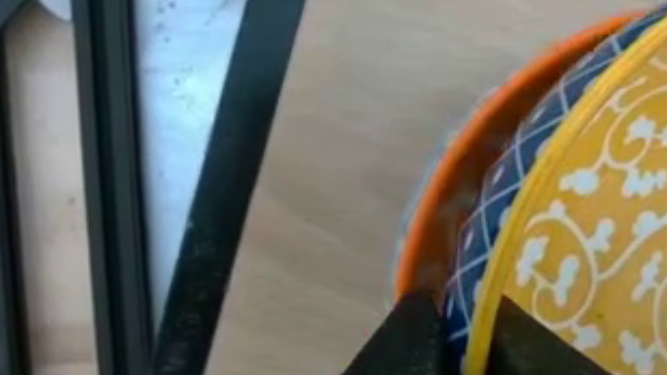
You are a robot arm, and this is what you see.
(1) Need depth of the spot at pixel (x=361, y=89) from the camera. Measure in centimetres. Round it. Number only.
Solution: 17
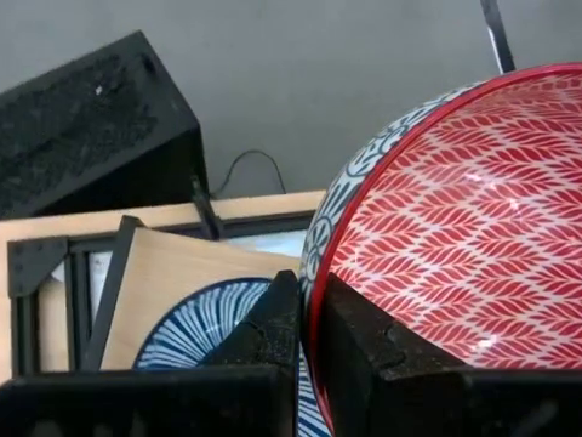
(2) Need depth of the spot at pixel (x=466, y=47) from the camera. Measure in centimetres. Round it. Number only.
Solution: 163
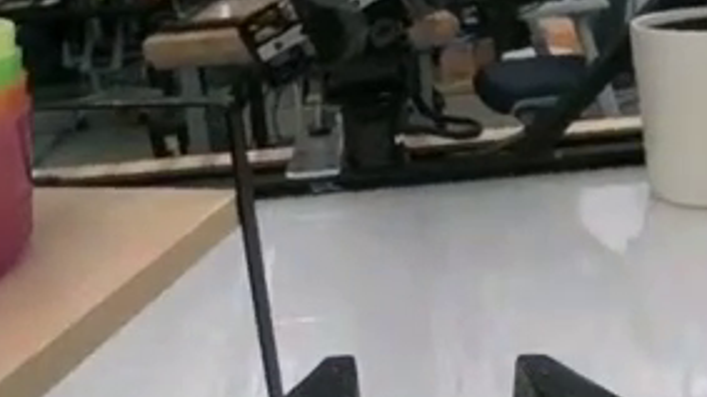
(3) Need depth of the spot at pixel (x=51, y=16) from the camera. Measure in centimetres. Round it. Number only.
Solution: 506
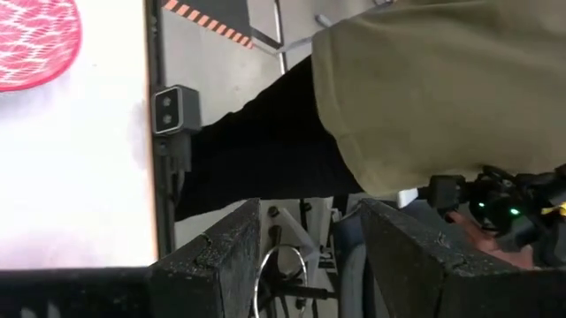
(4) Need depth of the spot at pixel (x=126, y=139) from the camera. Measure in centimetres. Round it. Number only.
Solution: 29
